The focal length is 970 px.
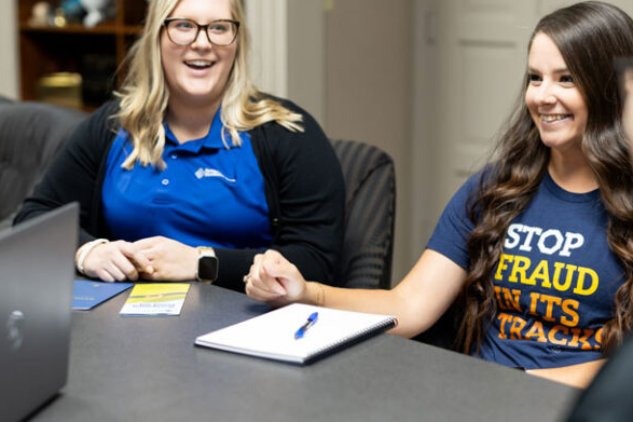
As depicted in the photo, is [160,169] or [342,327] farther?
[160,169]

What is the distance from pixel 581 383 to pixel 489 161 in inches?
20.0

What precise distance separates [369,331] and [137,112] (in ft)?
3.01

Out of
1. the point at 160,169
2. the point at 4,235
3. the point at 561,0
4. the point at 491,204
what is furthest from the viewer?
the point at 561,0

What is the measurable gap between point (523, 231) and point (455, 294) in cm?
19

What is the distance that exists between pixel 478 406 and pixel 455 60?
2.72 meters

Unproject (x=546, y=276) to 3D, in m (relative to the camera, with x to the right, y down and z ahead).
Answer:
(0.40, 0.12, 1.72)

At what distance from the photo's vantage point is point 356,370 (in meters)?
1.37

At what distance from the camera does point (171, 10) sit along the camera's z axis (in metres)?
2.17

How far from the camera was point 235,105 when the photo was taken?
2.19 meters

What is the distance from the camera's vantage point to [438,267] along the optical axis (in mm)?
1852

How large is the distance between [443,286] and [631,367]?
1.22 meters

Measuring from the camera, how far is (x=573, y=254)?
171 centimetres

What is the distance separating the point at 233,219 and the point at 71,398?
908 millimetres

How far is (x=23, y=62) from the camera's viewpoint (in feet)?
16.3

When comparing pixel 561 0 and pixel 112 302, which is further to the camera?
pixel 561 0

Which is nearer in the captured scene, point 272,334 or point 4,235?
point 4,235

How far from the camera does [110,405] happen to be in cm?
125

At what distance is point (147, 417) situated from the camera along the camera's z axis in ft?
3.97

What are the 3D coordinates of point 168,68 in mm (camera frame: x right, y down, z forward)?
(-333, -321, 2179)

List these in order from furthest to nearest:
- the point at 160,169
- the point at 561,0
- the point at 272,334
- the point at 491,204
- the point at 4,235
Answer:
1. the point at 561,0
2. the point at 160,169
3. the point at 491,204
4. the point at 272,334
5. the point at 4,235

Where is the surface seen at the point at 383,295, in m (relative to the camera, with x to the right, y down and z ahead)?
(0.12, 0.16, 1.82)

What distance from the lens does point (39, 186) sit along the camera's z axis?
7.36 ft
